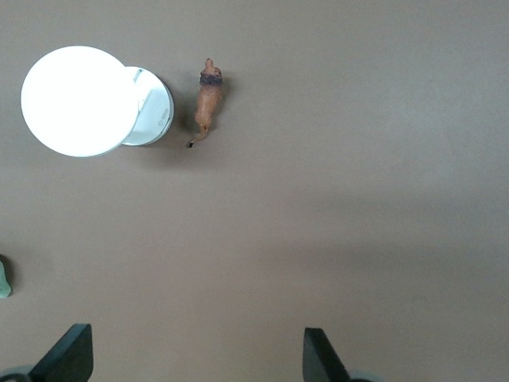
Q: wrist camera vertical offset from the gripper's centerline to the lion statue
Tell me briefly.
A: Nudge it 0.195 meters up.
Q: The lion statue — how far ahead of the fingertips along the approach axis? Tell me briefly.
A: Estimated 0.379 meters.
